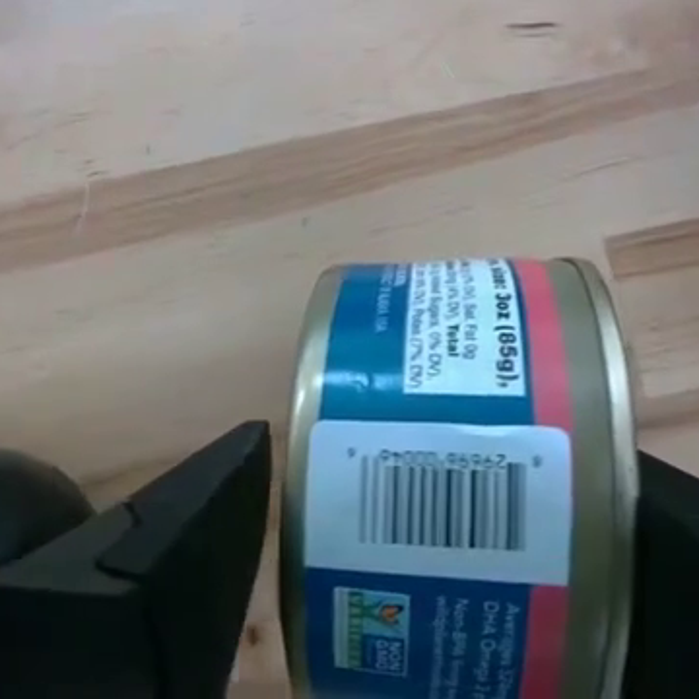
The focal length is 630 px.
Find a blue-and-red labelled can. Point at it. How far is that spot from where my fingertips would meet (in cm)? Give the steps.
Where the fingertips would meet: pixel (421, 452), depth ≈ 10.9 cm
Blue-and-red labelled can: pixel (465, 482), depth ≈ 7.9 cm
Forward = object depth - fingertip depth = 7.9 - 10.9 = -3.0 cm
Right of the fingertips ≈ 0.3 cm
Down from the fingertips ≈ -0.1 cm
Straight-line distance = √(forward² + right² + down²) = √((-3.0)² + 0.3² + (-0.1)²) = 3.0 cm
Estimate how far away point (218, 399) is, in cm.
16.3
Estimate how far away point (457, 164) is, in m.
0.169
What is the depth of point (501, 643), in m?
0.081
